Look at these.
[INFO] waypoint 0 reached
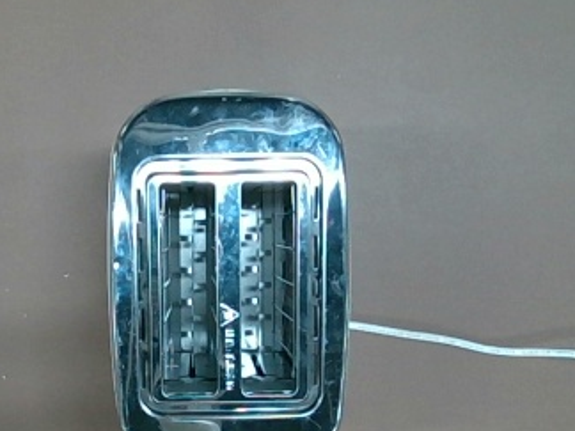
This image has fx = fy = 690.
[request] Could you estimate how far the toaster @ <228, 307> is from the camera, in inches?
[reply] Around 17.2 inches
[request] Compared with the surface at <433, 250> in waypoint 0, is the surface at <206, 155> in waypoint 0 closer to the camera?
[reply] Yes
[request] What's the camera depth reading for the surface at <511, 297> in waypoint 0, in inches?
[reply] Around 25.5 inches
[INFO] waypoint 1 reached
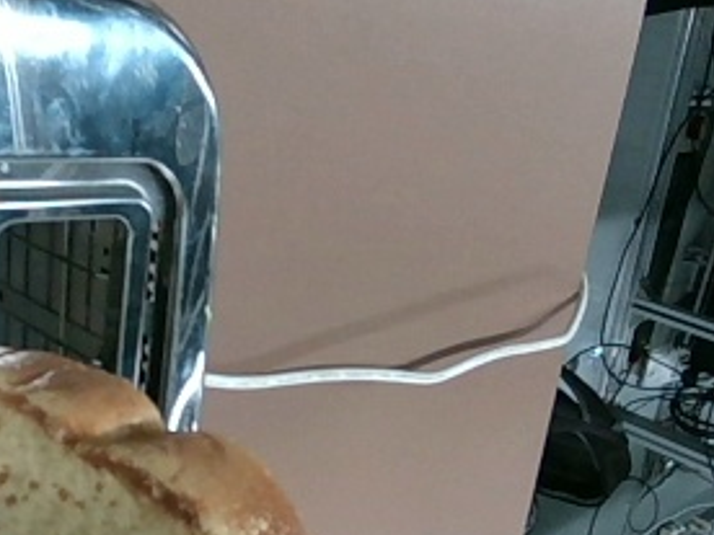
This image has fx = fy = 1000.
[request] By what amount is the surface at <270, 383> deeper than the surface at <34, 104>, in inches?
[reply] Around 13.5 inches
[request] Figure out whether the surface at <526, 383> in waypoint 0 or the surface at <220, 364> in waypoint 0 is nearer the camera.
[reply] The surface at <220, 364> in waypoint 0
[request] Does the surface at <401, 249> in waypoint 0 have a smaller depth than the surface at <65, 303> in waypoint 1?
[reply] No
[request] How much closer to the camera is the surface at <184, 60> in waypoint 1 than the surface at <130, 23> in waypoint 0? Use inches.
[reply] 14.1 inches
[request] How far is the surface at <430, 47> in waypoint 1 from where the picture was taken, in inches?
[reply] Around 22.9 inches
